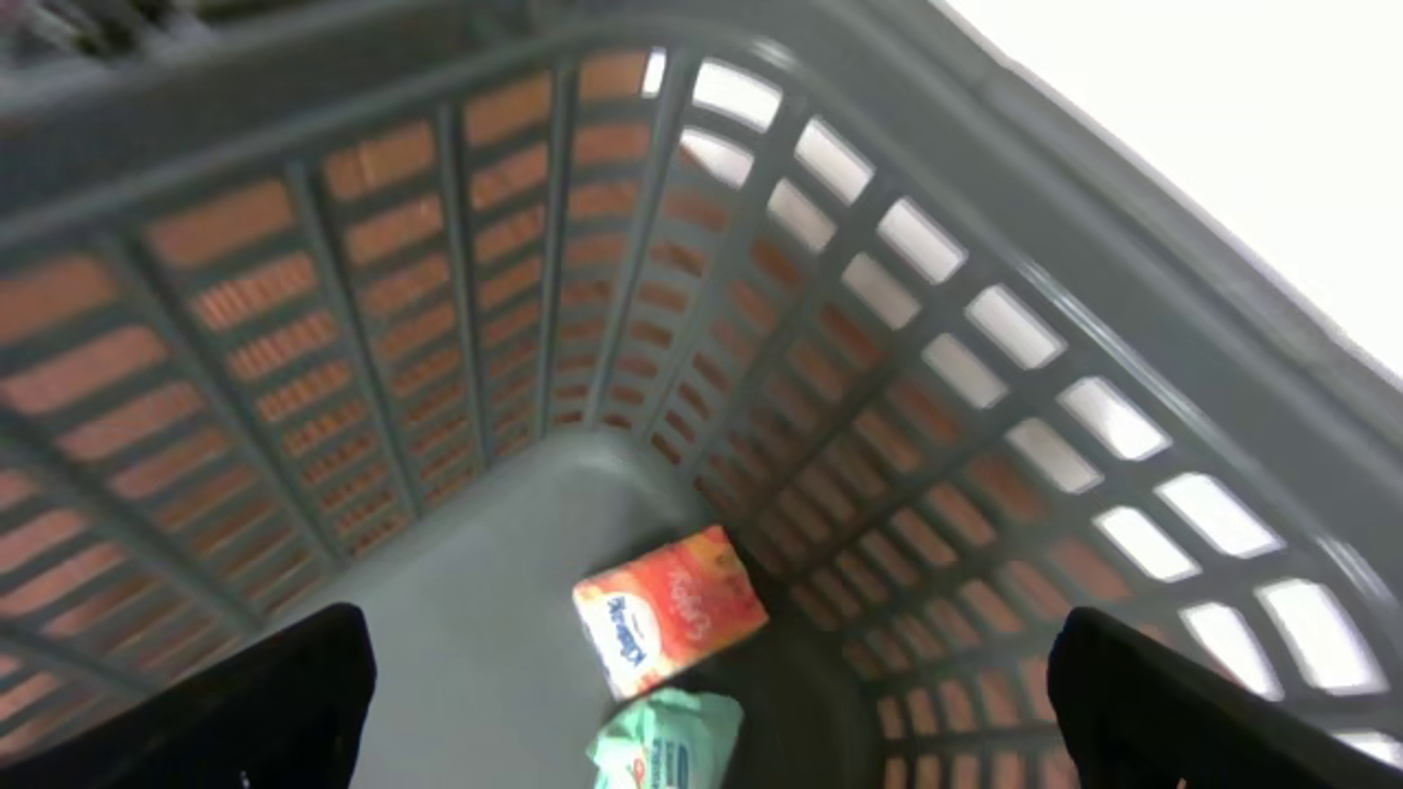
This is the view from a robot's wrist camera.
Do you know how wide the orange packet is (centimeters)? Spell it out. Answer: five centimetres
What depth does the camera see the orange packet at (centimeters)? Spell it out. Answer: thirty-one centimetres
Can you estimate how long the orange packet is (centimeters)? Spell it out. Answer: eight centimetres
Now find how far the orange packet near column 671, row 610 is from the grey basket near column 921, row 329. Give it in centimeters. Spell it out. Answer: seventeen centimetres
